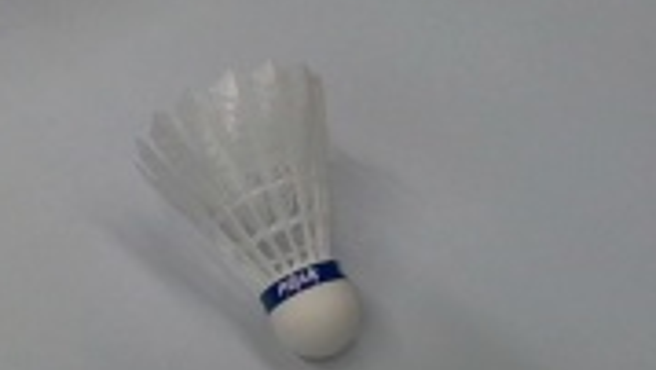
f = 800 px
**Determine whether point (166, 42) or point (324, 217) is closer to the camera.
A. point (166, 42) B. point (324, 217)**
B

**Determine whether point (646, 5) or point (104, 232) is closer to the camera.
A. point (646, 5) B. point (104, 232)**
B

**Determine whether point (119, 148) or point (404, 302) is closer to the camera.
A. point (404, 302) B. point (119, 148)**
A

